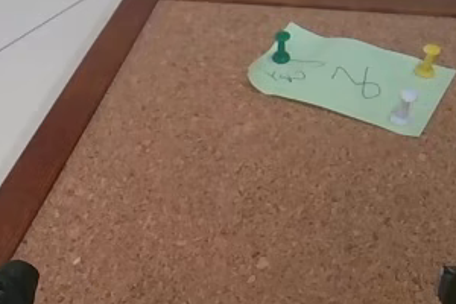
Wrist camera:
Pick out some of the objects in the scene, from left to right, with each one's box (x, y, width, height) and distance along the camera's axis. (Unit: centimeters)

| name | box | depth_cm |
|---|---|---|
| green paper note | [248, 23, 208, 114] | 24.4 |
| white push pin | [391, 90, 27, 35] | 22.3 |
| yellow push pin | [413, 44, 28, 34] | 24.2 |

